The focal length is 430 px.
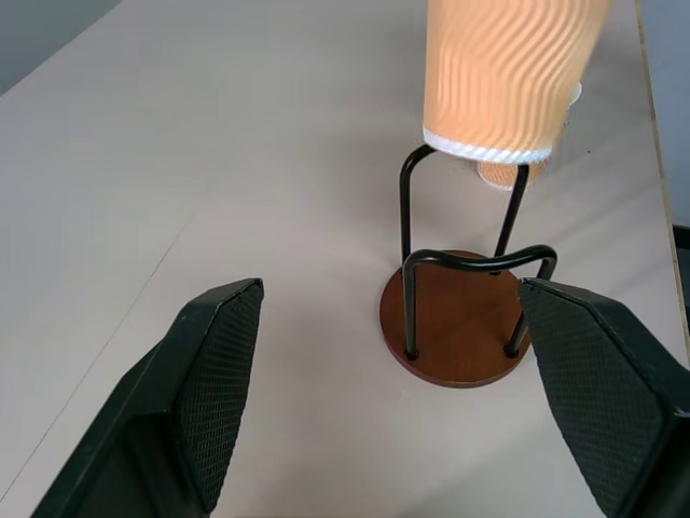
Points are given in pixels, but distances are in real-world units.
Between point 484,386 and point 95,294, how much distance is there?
1.009ft

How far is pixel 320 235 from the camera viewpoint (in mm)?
352

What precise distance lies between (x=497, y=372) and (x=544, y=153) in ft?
0.48

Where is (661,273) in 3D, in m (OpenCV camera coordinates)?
(0.225, 0.009, 0.297)

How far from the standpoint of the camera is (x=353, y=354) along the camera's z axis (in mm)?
287

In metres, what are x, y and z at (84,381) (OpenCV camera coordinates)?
(-0.188, 0.087, 0.302)

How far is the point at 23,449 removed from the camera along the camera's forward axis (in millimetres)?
279

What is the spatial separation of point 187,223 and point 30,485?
21.7cm

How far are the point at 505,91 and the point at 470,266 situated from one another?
71 mm

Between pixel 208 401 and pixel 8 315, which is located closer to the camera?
pixel 208 401

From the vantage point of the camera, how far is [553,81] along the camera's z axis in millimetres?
154

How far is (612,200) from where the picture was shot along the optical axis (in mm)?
341

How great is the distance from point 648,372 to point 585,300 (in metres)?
0.02

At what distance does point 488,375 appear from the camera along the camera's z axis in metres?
0.26

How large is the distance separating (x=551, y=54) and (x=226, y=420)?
0.507 feet

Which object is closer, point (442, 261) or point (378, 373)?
point (442, 261)

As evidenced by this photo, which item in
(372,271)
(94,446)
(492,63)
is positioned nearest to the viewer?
(94,446)

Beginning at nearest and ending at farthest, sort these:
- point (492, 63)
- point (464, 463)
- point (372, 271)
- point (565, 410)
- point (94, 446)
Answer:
1. point (94, 446)
2. point (565, 410)
3. point (492, 63)
4. point (464, 463)
5. point (372, 271)

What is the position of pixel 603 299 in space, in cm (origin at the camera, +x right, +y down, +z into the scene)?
(4.9, 0.7, 7.9)

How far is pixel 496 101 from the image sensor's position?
0.16m

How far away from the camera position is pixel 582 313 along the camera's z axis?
0.08 m

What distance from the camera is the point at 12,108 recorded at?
534mm

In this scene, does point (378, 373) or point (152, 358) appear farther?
point (378, 373)
